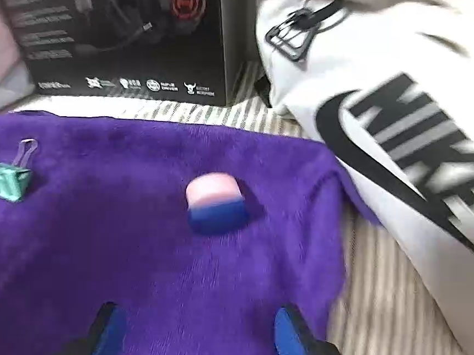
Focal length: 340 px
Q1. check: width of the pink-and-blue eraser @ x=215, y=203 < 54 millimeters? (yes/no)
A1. yes

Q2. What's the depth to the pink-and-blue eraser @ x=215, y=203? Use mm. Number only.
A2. 205

